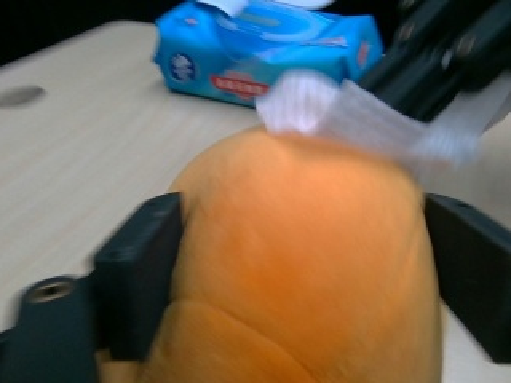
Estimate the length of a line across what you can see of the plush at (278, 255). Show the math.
Real span ~ 6.1 cm
Edges: (179, 255), (431, 255)
Span in pixels = 431 - 179 = 252 px
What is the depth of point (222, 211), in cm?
8.3
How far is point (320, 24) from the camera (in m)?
0.31
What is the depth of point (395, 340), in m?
0.07
